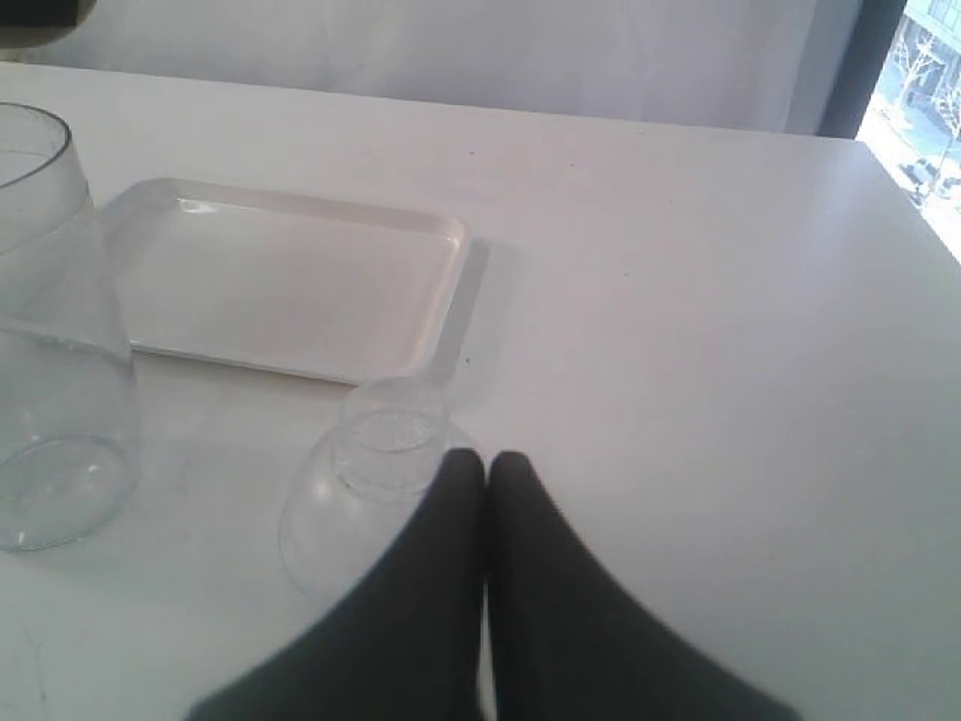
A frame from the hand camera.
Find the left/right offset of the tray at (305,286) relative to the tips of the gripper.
Left: 10.5 cm
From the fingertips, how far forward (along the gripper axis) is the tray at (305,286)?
Approximately 33.8 cm
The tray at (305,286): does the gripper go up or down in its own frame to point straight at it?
Down
